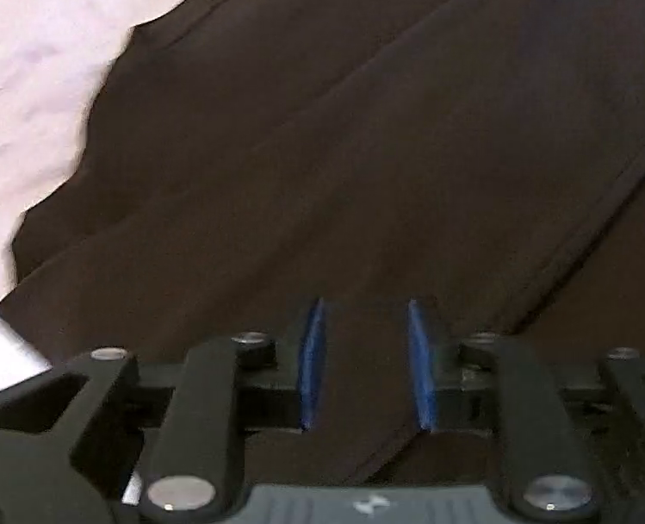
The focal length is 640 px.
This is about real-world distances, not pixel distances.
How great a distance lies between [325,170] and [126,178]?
4.49 inches

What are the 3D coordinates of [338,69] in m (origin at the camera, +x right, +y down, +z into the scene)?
(0.007, -0.091, 0.296)

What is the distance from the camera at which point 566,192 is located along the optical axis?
0.229 meters

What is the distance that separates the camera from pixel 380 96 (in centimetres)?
28.0

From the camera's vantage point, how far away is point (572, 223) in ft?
0.737

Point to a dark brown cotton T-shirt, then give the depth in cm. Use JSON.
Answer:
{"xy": [469, 87], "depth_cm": 26.1}

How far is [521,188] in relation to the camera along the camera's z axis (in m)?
0.238

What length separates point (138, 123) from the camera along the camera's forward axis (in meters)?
0.337

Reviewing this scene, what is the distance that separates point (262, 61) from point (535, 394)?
0.270 meters

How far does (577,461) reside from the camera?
69mm

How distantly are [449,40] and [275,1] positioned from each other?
0.114 m

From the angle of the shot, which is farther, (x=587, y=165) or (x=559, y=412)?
(x=587, y=165)

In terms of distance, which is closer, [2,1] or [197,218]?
[197,218]

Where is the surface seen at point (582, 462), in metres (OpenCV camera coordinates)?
(0.030, 0.024, 0.069)

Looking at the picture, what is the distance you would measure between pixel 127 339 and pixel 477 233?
0.160 m

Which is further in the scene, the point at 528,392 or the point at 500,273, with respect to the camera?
the point at 500,273

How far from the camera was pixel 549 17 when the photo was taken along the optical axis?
0.253 m

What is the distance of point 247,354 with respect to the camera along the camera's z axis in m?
0.106
